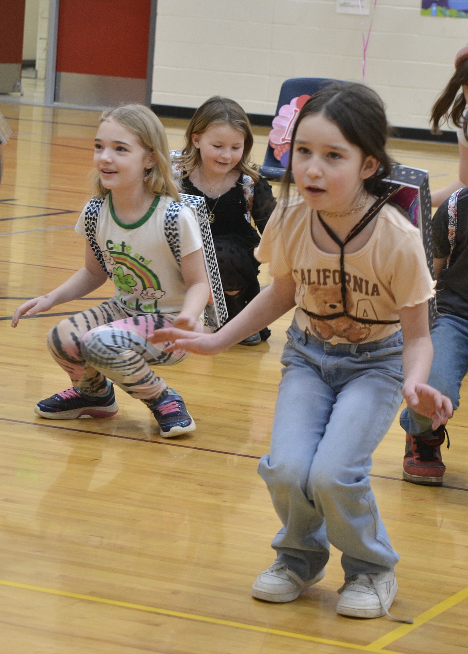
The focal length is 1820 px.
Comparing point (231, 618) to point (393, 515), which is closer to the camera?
point (231, 618)

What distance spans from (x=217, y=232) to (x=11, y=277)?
38.7 inches

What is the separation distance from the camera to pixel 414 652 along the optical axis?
8.16ft

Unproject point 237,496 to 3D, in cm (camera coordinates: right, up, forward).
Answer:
(1, -32, 349)

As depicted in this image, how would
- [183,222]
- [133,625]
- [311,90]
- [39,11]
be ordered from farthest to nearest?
[39,11]
[311,90]
[183,222]
[133,625]

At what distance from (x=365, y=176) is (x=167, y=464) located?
1187 millimetres

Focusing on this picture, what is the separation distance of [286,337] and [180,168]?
0.70 m

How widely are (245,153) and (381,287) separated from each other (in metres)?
2.95

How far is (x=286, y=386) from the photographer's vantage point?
286 centimetres

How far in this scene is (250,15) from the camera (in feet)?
59.9

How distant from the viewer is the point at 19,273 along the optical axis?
6.67 meters

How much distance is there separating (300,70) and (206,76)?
1.05m

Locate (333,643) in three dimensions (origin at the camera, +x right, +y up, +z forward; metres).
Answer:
(0.14, -0.44, 2.52)

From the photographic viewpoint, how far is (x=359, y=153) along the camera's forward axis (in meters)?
2.66

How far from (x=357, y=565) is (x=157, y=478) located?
89 centimetres

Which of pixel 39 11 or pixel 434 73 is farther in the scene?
pixel 39 11

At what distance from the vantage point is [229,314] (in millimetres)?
5992

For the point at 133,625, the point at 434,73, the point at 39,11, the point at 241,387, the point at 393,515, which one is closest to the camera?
the point at 133,625

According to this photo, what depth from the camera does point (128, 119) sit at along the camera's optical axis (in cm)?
408

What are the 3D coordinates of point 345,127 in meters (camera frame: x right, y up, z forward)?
(0.16, 0.29, 2.61)

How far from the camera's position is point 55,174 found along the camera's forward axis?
11.4 meters

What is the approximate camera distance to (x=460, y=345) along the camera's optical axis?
3.99 metres

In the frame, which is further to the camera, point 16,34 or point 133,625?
point 16,34
